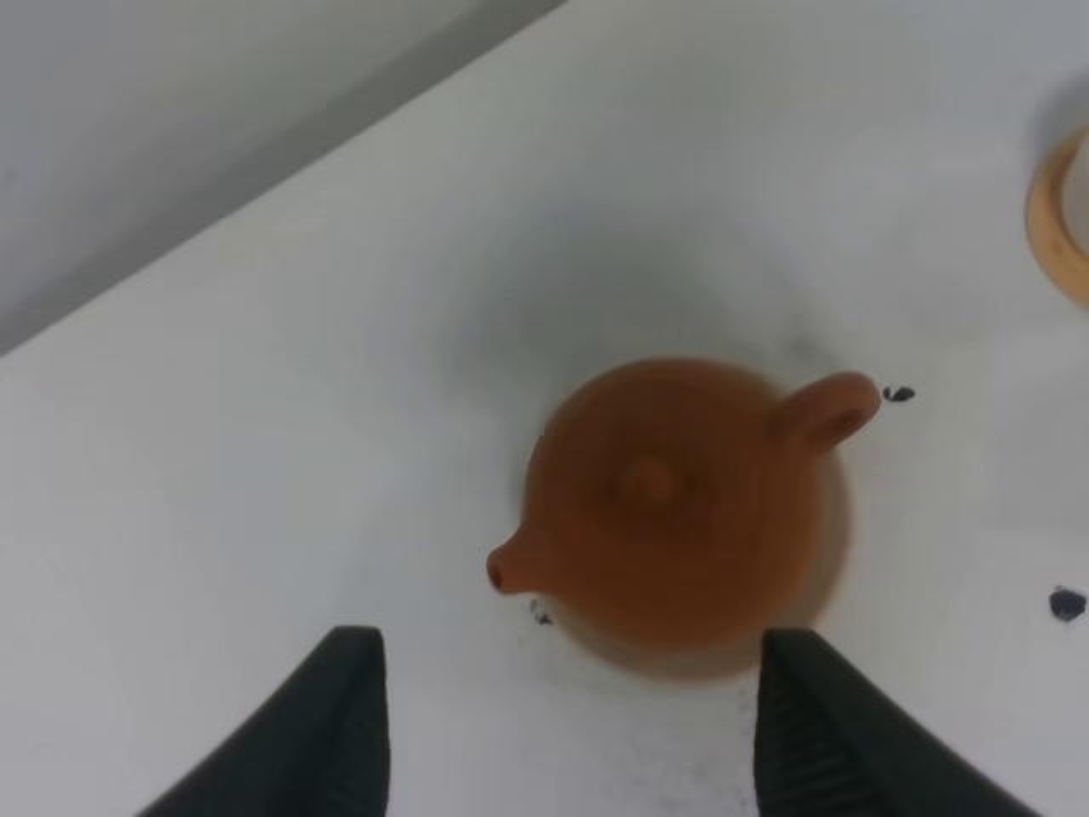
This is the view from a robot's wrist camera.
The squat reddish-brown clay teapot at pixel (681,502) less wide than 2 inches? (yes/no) No.
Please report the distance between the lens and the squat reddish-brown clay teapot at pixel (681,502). The camera is 354 millimeters from the squat reddish-brown clay teapot at pixel (681,502).
